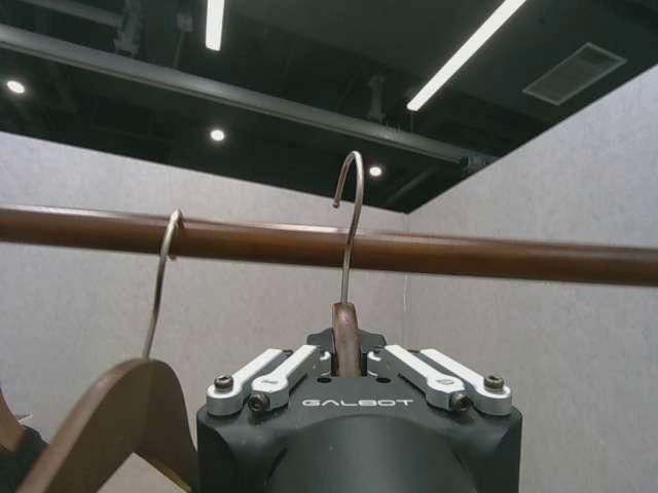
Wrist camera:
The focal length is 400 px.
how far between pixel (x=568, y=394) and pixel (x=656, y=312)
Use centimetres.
about 31.2 cm
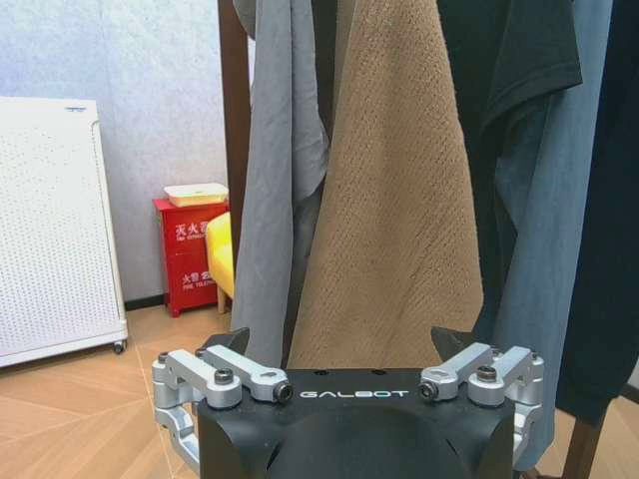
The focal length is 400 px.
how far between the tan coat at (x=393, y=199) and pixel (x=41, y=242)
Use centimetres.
about 153.0 cm
